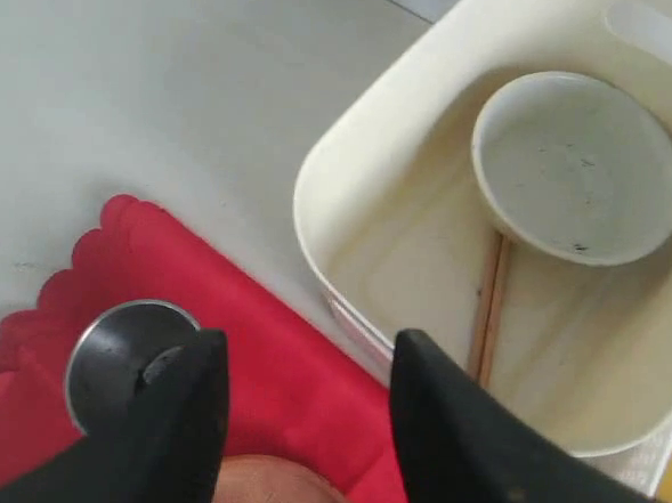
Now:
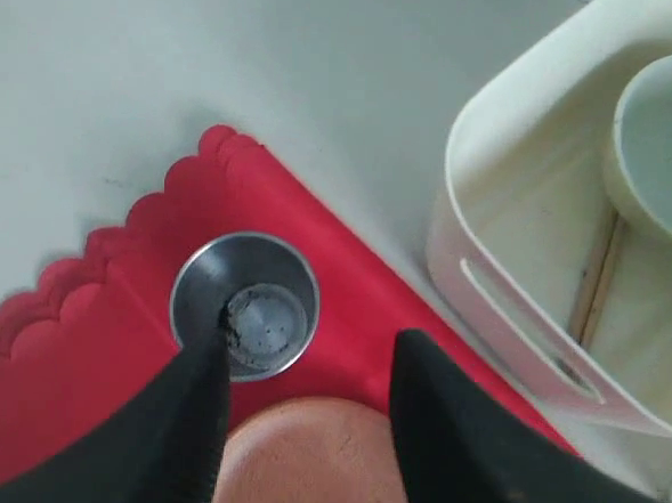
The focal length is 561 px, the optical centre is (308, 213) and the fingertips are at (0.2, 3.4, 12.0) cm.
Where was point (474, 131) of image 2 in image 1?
[331, 176]
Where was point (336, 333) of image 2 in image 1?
[247, 387]
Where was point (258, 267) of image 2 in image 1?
[162, 333]
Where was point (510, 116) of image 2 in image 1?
[371, 156]
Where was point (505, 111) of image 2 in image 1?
[362, 152]
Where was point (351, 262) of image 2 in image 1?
[258, 313]
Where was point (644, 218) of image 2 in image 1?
[513, 234]
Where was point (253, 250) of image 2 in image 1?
[151, 318]
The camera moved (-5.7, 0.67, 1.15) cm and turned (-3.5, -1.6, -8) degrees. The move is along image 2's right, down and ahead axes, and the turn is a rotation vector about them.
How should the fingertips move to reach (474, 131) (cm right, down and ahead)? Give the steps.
Same point in image 1: (331, 176)
Lens distortion: small
Corrected for the turn = (331, 176) rotated by (3.5, 1.6, 8) degrees = (354, 146)
Parallax in x = 354 - 474 = -120 px
Pixels from centre = 354 - 308 = 46 px
Depth = (focal length · move right - pixels from centre · move ahead) / parallax = (561 · (-5.7) - 46 · 1.15) / (-120) = (-3197.7 - 52.9) / (-120) = -3250.6 / (-120) = 27.1 cm
Right of the camera = (x - centre x) · depth / focal length = (474 - 308) · 27.1 / 561 = 8.0 cm
Down from the camera = (y - centre y) · depth / focal length = (131 - 213) · 27.1 / 561 = -4.0 cm
From the fingertips = (right, down, depth) - fingertips = (8.0, -4.0, 27.1) - (0.2, 3.4, 12.0) = (7.8, -7.4, 15.1) cm
If I closed now, would that point be between the fingertips? no
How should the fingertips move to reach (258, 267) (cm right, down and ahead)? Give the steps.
Same point in image 1: (162, 333)
Lens distortion: small
Corrected for the turn = (162, 333) rotated by (3.5, 1.6, 8) degrees = (167, 277)
Parallax in x = 167 - 258 = -91 px
Pixels from centre = 167 - 308 = -141 px
Depth = (focal length · move right - pixels from centre · move ahead) / parallax = (561 · (-5.7) - (-141) · 1.15) / (-91) = (-3197.7 - (-162.15)) / (-91) = -3035.55 / (-91) = 33.4 cm
Right of the camera = (x - centre x) · depth / focal length = (258 - 308) · 33.4 / 561 = -3.0 cm
Down from the camera = (y - centre y) · depth / focal length = (267 - 213) · 33.4 / 561 = 3.2 cm
From the fingertips = (right, down, depth) - fingertips = (-3.0, 3.2, 33.4) - (0.2, 3.4, 12.0) = (-3.2, -0.2, 21.4) cm
If I closed now, would that point be between the fingertips? no
